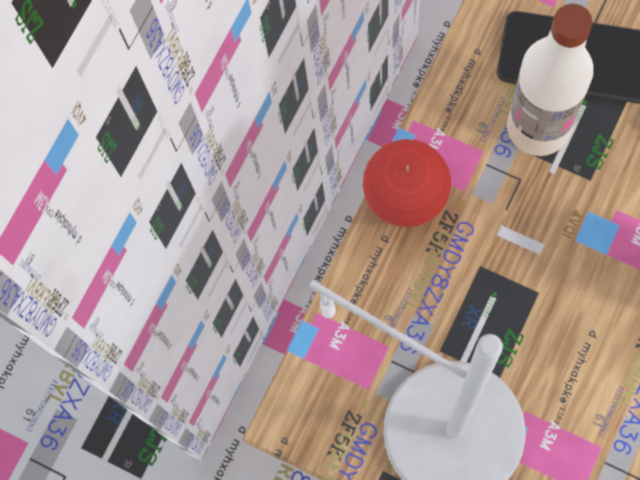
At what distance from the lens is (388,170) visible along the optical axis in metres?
1.139

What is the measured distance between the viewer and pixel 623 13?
1.247m

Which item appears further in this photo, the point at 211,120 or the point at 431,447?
the point at 211,120

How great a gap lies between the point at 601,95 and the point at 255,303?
0.730 metres

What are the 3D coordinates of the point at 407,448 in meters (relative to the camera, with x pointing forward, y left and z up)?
(1.130, -0.077, -0.184)

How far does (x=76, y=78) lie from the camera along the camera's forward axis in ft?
2.872

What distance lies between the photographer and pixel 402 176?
113.5 cm

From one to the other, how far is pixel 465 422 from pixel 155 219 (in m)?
0.354

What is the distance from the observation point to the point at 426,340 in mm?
1170

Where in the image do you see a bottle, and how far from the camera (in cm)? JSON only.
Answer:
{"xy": [552, 84], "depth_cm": 106.4}

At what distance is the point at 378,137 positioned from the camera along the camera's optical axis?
6.824 feet

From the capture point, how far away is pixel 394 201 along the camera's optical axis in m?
1.139

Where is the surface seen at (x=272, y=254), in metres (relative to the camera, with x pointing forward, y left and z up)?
(1.774, 0.066, -0.020)

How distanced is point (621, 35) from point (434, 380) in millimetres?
383

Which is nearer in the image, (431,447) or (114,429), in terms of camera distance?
(431,447)

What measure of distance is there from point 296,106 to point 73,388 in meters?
0.707

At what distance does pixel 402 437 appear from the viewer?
113.3 centimetres

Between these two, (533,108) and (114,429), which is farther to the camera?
(114,429)
